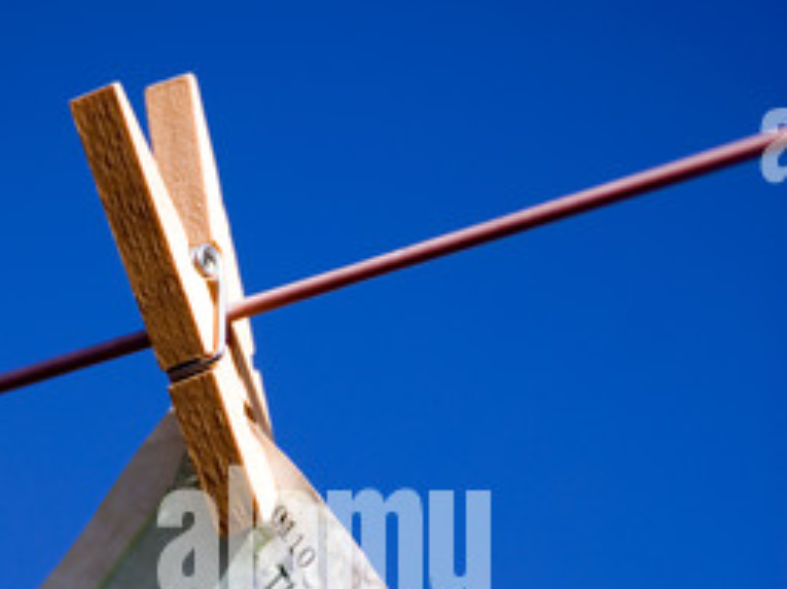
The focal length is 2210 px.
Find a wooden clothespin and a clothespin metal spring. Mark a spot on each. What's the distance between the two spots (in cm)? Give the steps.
Wooden clothespin: pixel (186, 282), depth ~ 37.9 cm
Clothespin metal spring: pixel (217, 282), depth ~ 38.9 cm
Offset in the image plane ~ 0.5 cm
Depth offset = 38.9 - 37.9 = 1.0 cm
Straight-line distance = sqrt(offset in the image plane**2 + depth offset**2) = sqrt(0.5**2 + 1.0**2) = 1.1 cm
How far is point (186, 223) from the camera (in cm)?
39.1
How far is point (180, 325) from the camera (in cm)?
37.9
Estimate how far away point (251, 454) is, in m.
0.391
